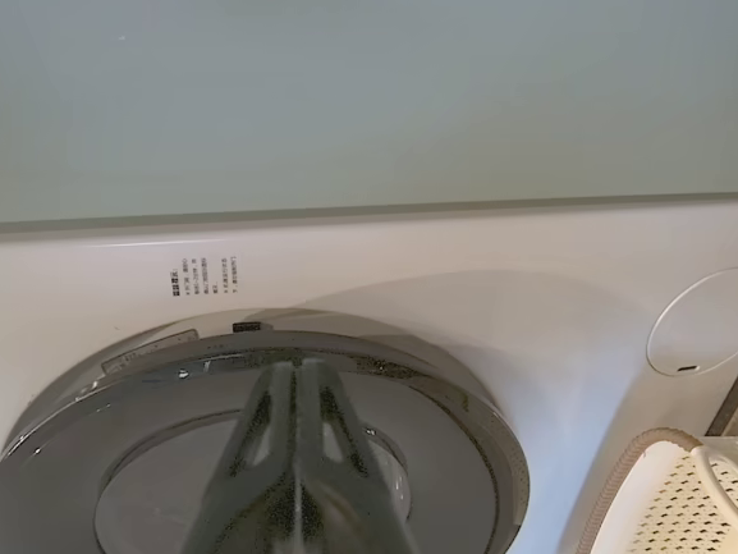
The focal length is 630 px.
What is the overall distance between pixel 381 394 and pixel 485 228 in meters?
0.138

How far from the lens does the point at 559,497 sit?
631 mm

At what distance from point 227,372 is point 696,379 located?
1.374 ft

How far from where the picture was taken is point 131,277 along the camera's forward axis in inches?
15.58

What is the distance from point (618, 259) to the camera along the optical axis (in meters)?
0.480

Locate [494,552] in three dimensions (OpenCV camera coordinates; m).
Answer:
(0.119, 0.264, 0.599)

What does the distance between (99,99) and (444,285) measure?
0.259 m

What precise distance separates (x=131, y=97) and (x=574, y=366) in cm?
39.9

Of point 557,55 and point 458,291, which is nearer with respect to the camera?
point 557,55

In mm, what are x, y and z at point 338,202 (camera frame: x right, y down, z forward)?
(-21, -47, 403)

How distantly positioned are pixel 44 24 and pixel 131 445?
289 millimetres

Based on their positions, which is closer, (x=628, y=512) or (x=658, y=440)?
(x=658, y=440)

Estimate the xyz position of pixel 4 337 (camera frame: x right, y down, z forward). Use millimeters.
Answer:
(-247, 41, 395)

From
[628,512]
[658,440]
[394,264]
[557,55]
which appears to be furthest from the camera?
[628,512]

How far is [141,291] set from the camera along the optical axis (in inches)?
15.87

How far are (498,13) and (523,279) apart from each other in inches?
7.42

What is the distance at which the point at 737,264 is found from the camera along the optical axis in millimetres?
511

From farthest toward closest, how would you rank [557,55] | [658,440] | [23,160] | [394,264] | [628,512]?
1. [628,512]
2. [658,440]
3. [394,264]
4. [557,55]
5. [23,160]

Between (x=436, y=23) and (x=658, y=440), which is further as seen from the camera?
(x=658, y=440)

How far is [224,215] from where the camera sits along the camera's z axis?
396mm

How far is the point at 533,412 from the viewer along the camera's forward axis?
1.814 ft

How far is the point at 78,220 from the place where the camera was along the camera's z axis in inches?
14.77

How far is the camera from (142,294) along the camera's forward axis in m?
0.405
